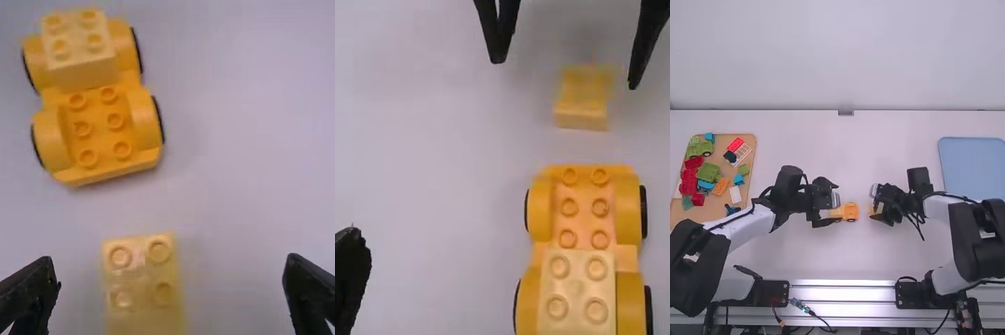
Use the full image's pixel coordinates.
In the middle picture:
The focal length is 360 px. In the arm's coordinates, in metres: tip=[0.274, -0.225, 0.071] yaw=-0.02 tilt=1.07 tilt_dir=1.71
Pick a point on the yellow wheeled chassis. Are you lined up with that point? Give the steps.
Yellow wheeled chassis: pixel (584, 208)
Spot straight below the gripper: (586, 289)
Gap right in the image ≈ -0.001 m
Gap up in the image ≈ 0.038 m
Image right, in the arm's axes = (cos(yaw), sin(yaw)) = (cos(-0.02), sin(-0.02)) = (1.000, -0.020)
Image up, in the arm's axes = (-sin(yaw), cos(yaw)) = (0.020, 1.000)
Move = gap right * image right + gap up * image up = -0.001 * (1.000, -0.020) + 0.038 * (0.020, 1.000) = (0.000, 0.038) m
Target = tip + move = (0.274, -0.225) + (0.000, 0.038) = (0.274, -0.187) m
Length of the move = sqrt(0.000^2 + 0.038^2) = 0.038 m
Lined up (within 0.02 m)? 0.038 >= 0.02, so no
